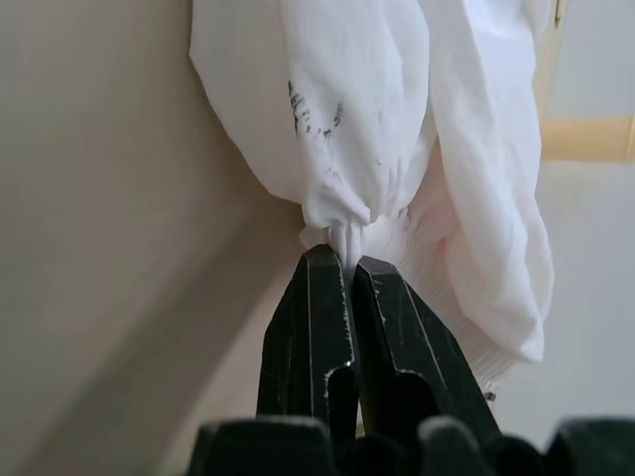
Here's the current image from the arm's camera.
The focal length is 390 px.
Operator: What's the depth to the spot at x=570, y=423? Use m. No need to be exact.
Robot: ~0.05m
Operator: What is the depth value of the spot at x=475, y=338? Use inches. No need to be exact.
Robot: ~5in
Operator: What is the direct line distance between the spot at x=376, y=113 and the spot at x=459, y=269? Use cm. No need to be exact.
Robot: ~6cm
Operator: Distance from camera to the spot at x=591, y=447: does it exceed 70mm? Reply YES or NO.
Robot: NO
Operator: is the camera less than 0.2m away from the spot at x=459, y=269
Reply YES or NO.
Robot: YES
